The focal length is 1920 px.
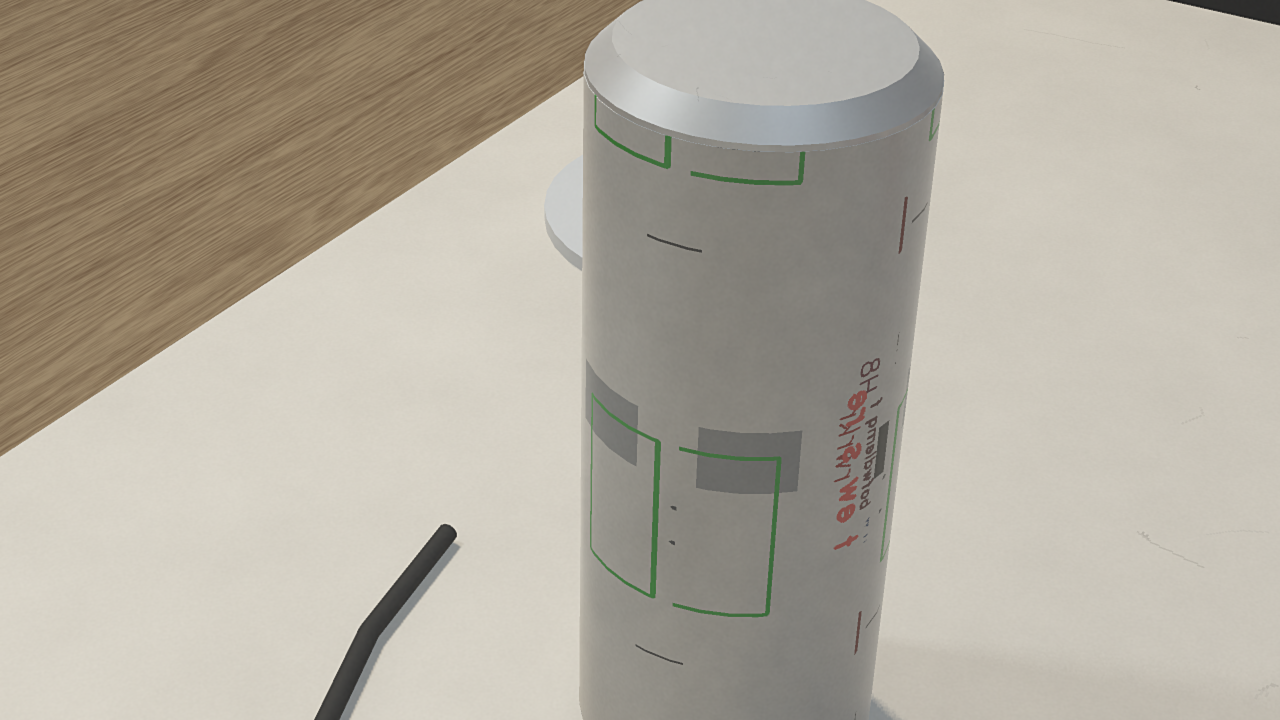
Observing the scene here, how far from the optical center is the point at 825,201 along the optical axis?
0.877 feet

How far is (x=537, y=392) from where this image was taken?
1.449 feet

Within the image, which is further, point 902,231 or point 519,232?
point 519,232

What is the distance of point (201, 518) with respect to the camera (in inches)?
15.74

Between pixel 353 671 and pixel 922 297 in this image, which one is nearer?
pixel 353 671

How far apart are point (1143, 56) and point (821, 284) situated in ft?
1.211

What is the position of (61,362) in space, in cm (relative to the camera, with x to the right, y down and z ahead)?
(-50.8, 0.2, 169.0)

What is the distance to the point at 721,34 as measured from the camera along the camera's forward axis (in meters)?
0.282

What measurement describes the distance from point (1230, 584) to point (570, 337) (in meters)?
0.163

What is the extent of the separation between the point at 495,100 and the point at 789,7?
1887 mm

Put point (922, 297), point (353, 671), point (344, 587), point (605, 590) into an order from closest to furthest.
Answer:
point (605, 590)
point (353, 671)
point (344, 587)
point (922, 297)

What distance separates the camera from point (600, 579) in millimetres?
320

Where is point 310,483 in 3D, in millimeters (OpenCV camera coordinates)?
(-70, 26, 411)

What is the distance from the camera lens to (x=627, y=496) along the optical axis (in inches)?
11.95

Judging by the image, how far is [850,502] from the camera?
0.301 m

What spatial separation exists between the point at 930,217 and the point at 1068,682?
18.2 cm

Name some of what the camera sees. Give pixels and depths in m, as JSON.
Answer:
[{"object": "can", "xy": [746, 350], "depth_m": 0.279}]

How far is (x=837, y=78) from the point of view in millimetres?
270
